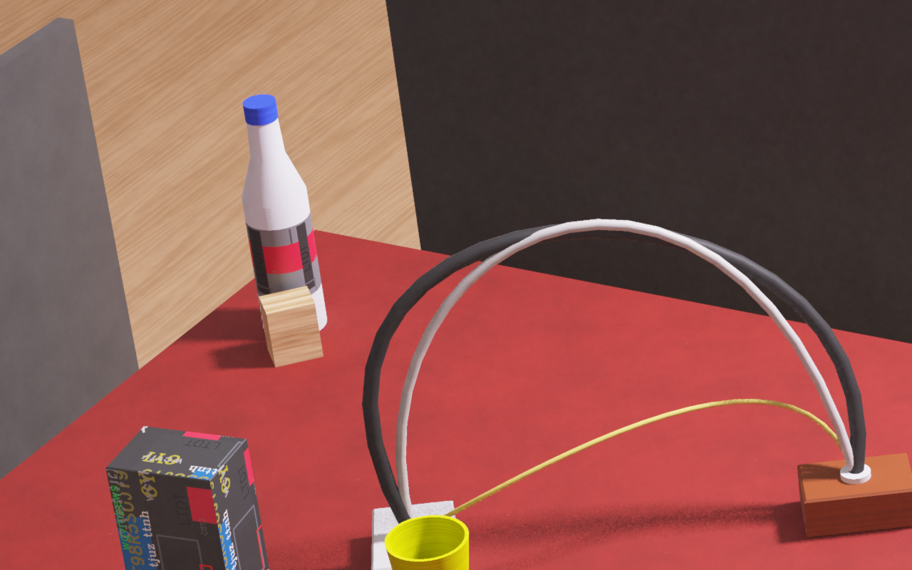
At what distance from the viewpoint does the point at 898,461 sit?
2883 mm

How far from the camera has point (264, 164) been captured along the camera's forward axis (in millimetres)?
3195

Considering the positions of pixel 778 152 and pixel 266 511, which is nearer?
pixel 266 511

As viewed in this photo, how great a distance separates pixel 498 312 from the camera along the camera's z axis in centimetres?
326.4

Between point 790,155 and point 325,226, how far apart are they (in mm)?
1860

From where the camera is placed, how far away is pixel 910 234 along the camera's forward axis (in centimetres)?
329.8

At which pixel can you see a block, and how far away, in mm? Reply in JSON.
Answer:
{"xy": [291, 326], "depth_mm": 3208}

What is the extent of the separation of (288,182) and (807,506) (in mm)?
624

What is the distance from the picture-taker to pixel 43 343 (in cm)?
356.7

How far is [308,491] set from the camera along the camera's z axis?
119.07 inches

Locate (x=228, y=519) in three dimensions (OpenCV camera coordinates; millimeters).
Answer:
(-176, 182, 2729)

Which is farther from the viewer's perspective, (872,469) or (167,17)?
(167,17)

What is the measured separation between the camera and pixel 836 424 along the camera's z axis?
2853mm

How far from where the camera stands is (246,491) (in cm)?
275.2

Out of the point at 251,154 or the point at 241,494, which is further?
the point at 251,154

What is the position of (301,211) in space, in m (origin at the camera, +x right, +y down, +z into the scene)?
(-0.141, -0.067, 3.217)

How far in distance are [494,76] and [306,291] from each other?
378 millimetres

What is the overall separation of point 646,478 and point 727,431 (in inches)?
3.78
